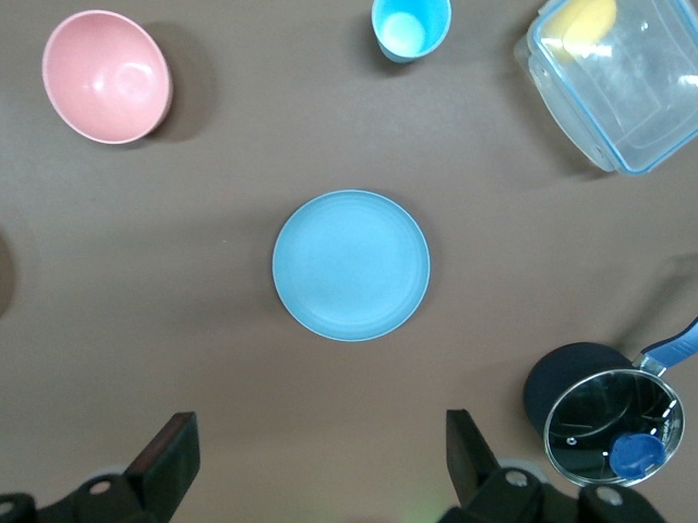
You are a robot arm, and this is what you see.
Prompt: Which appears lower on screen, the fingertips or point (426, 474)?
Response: point (426, 474)

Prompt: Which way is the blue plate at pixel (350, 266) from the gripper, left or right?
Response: right

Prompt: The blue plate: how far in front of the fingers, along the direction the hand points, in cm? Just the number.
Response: 40.0

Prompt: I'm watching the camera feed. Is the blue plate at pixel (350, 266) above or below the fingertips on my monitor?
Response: above

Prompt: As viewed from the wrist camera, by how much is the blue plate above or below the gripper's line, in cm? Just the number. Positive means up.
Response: 0.9

